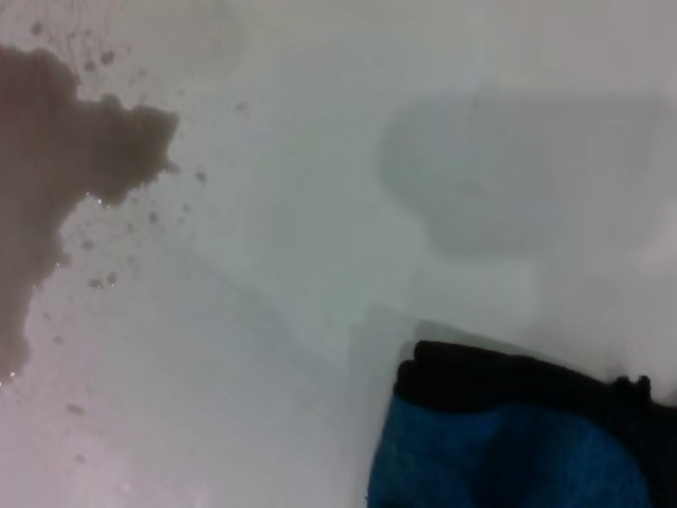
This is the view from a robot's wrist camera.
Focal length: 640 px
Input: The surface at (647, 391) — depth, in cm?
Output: ~21.0 cm
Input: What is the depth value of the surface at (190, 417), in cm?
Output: ~19.5 cm
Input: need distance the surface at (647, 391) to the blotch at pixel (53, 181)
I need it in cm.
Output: ~20.1 cm
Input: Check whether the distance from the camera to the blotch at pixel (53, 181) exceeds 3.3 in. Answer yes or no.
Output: Yes
